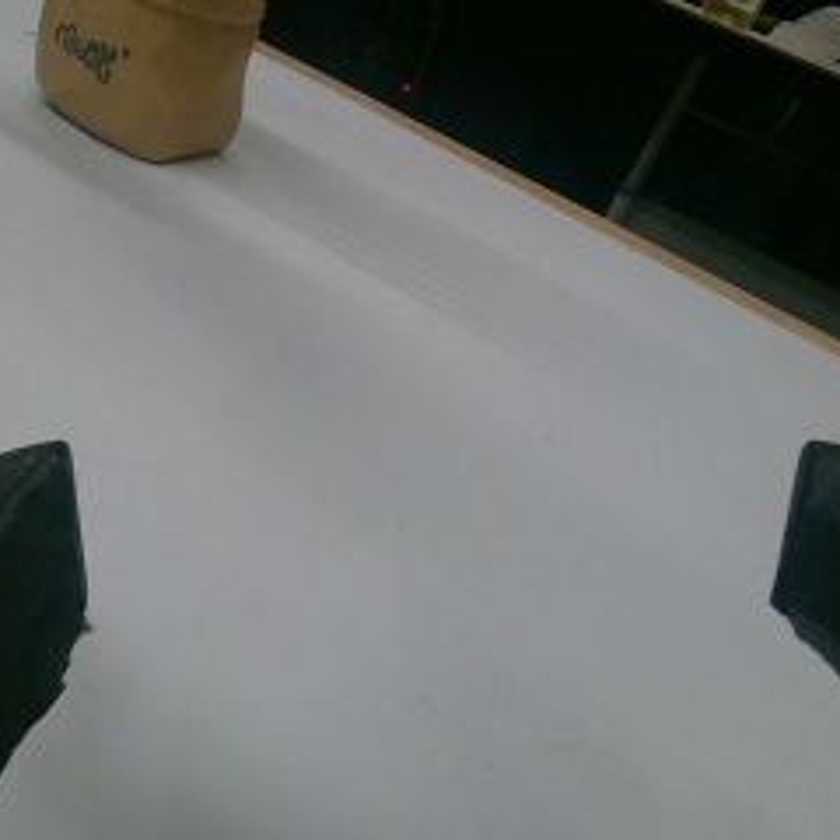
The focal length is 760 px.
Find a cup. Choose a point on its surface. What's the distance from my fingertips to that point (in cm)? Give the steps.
Where the fingertips would meet: pixel (425, 479), depth ≈ 11.2 cm
Cup: pixel (141, 68), depth ≈ 28.2 cm
Forward = object depth - fingertip depth = 28.2 - 11.2 = 17.0 cm
Right of the fingertips ≈ -9.2 cm
Down from the fingertips ≈ -14.1 cm
Total distance = √(forward² + right² + down²) = √(17.0² + (-9.2)² + (-14.1)²) = 23.9 cm
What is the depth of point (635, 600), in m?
0.194
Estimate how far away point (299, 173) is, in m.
0.348
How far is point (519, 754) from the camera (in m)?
0.148
